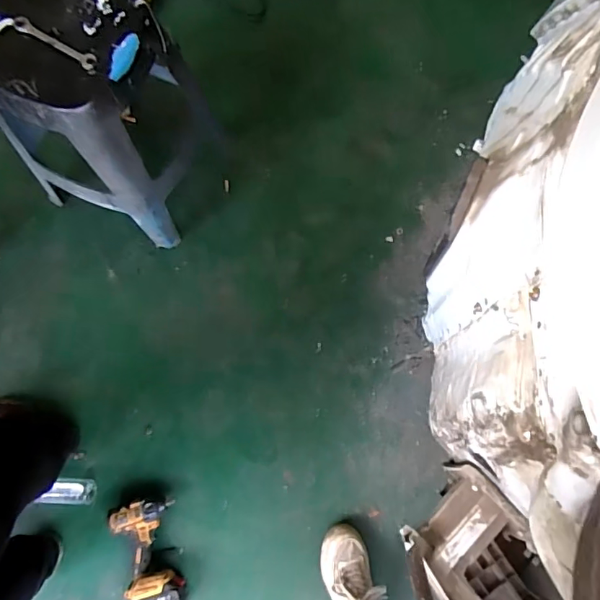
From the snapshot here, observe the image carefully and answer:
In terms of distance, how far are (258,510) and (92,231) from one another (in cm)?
82.2

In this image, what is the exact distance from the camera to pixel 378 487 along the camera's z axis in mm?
1167

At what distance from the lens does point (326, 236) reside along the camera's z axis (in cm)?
132.0

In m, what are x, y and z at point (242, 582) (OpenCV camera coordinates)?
(-0.128, 0.636, 1.111)

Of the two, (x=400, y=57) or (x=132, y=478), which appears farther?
(x=400, y=57)

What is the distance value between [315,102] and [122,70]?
1.770 feet

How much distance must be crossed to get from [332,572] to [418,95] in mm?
1291

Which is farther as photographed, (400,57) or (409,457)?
(400,57)

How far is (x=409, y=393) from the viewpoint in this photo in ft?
3.913

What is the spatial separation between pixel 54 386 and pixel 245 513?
552mm

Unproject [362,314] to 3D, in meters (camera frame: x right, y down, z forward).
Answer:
(0.162, 0.039, 1.287)

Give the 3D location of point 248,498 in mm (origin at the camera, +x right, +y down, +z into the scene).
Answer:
(-118, 461, 1152)

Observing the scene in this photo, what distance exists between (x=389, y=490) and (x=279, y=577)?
31.9cm

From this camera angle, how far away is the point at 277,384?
49.13 inches

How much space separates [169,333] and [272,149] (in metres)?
0.540

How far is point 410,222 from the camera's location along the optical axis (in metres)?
1.336

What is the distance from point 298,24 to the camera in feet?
4.713

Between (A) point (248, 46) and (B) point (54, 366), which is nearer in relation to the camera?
(B) point (54, 366)

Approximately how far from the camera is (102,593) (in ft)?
3.747

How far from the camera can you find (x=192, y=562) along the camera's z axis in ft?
3.699

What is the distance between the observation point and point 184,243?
1.325 m
